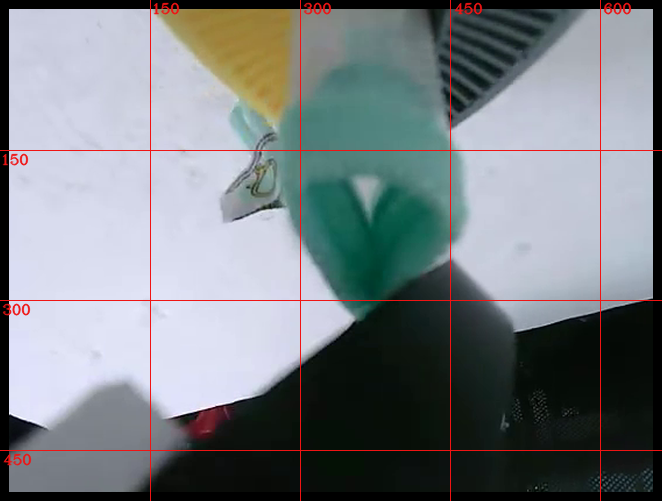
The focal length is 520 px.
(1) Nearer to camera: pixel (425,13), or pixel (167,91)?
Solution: Pixel (425,13)
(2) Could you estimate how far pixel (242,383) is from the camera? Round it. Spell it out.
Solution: Twenty-three inches
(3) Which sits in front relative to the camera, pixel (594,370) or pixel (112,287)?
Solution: Pixel (112,287)
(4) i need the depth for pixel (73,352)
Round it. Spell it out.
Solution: Twenty-one inches
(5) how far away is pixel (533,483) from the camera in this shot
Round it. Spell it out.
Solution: Nineteen inches
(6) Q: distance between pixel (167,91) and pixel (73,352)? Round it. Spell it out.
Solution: Thirteen inches
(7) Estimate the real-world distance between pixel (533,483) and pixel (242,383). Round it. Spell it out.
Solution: Twelve inches
